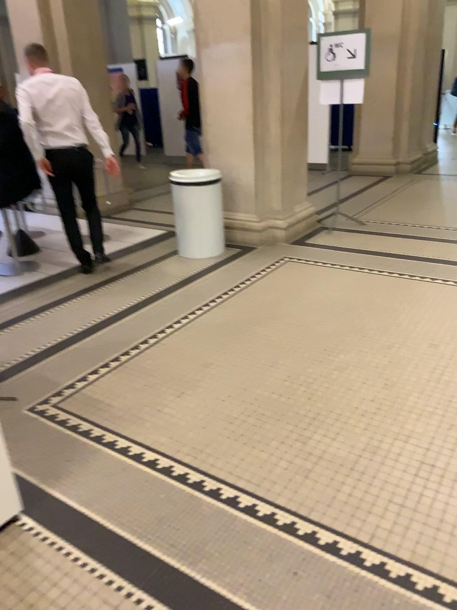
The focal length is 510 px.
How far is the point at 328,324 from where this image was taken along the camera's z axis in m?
3.21

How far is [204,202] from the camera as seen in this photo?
4430 millimetres

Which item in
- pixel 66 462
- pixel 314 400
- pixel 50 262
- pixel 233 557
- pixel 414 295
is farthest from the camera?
pixel 50 262

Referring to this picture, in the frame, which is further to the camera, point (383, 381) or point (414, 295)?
point (414, 295)

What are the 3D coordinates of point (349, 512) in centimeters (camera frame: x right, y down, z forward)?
(43, 74, 180)

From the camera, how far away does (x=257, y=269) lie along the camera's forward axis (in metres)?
4.21

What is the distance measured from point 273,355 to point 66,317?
4.98ft

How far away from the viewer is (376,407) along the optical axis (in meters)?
2.37

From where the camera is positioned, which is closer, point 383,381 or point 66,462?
point 66,462

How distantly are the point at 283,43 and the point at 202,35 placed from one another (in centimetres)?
72

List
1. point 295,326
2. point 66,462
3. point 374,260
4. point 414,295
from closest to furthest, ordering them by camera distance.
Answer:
point 66,462 < point 295,326 < point 414,295 < point 374,260

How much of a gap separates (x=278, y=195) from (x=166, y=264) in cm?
134

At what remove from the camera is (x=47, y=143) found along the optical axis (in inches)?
151

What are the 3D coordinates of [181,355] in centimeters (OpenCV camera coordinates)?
(-28, 30, 291)

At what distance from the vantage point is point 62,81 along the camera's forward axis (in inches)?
152

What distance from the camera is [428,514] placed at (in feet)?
5.82

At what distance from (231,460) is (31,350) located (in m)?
1.59

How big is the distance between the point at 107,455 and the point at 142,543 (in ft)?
1.69

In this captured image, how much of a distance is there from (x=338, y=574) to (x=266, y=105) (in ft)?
12.9

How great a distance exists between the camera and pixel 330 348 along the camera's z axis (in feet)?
9.60

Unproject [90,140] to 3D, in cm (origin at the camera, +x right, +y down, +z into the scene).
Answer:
(-109, -128, 401)

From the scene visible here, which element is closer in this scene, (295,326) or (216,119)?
(295,326)

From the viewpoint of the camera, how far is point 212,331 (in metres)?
3.18
